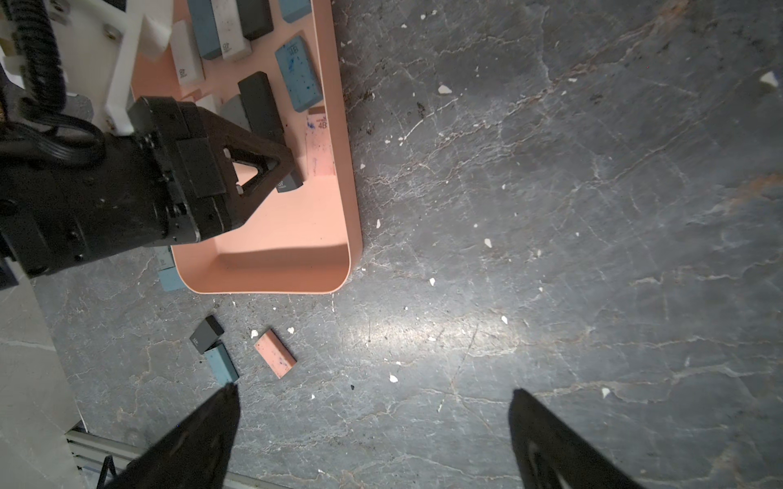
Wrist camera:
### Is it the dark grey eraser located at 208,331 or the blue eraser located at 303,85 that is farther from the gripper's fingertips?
dark grey eraser

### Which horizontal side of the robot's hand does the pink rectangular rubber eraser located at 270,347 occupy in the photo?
left

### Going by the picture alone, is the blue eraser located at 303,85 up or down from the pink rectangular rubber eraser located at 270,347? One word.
up

